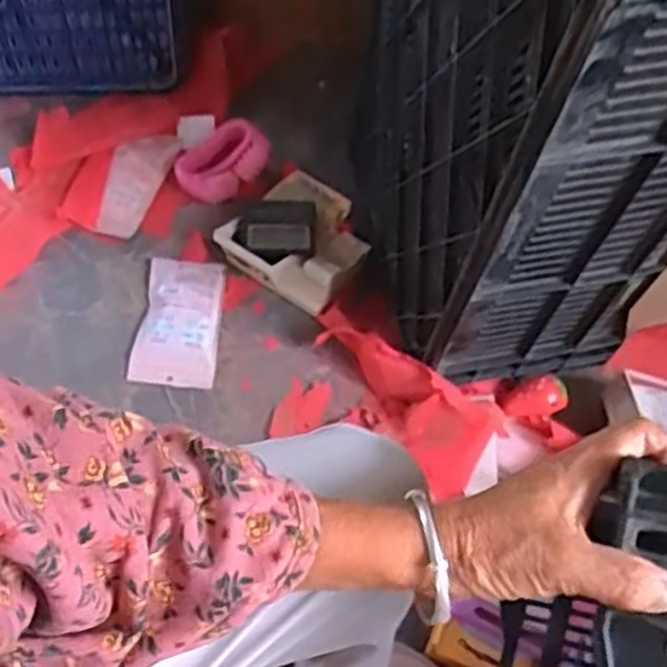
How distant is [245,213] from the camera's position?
1.098 meters

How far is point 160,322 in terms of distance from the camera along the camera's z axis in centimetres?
100.4

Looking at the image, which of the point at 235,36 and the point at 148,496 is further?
the point at 235,36

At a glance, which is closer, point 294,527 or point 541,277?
point 294,527

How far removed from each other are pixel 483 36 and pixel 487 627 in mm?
562

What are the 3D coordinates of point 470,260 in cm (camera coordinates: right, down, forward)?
(12.3, -6.2, 79.4)

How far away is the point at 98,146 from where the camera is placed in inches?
46.09

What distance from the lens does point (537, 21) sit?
67.1 centimetres

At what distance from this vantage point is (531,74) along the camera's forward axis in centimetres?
69.1

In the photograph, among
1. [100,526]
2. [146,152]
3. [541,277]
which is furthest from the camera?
[146,152]

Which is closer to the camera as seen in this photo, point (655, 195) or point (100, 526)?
point (100, 526)

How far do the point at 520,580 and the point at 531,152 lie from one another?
1.427ft

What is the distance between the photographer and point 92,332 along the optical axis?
40.00 inches

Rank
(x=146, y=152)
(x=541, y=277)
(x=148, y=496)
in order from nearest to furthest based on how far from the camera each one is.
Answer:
(x=148, y=496) → (x=541, y=277) → (x=146, y=152)

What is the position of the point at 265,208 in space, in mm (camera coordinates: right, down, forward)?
(-103, -164, 1106)

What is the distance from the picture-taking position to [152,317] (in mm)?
1008

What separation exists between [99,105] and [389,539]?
1058 millimetres

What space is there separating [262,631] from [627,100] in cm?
48.9

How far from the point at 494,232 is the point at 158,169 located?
0.604m

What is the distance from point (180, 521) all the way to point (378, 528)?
0.090 meters

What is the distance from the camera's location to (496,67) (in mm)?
749

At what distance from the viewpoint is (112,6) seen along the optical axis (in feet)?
4.307

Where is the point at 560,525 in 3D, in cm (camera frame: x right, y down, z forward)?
(9.5, 8.5, 34.3)
